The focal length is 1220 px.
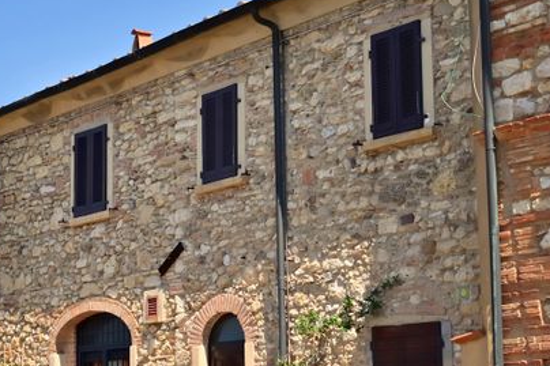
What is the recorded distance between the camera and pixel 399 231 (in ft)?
46.6

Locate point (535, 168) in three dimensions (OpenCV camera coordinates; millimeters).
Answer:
(2213, -123, 10837)

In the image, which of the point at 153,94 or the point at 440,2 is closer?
the point at 440,2

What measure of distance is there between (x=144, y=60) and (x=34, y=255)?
406 centimetres

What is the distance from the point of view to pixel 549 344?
10565mm

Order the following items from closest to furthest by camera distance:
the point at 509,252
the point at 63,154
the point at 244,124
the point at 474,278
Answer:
the point at 509,252, the point at 474,278, the point at 244,124, the point at 63,154

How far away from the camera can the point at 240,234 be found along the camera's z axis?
16168mm

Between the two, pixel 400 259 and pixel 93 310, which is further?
pixel 93 310

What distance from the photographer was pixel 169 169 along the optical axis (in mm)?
17369

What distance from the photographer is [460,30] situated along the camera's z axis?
13.9 meters

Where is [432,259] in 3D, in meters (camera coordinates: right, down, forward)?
(1.73, 0.85, 13.86)

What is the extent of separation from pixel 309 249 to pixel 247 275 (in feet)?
3.83

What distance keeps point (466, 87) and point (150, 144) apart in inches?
221

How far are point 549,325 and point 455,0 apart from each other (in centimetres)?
470

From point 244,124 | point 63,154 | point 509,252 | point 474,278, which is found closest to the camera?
point 509,252

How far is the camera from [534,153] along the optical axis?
427 inches

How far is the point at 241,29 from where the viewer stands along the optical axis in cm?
1650

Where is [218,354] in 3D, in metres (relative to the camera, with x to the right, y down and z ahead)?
(-0.76, 2.30, 16.34)

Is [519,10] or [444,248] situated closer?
[519,10]

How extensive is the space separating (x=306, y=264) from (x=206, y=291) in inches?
74.0

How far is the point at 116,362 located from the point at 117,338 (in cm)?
37

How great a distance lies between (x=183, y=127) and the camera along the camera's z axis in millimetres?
17286

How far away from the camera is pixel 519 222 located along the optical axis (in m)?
10.9
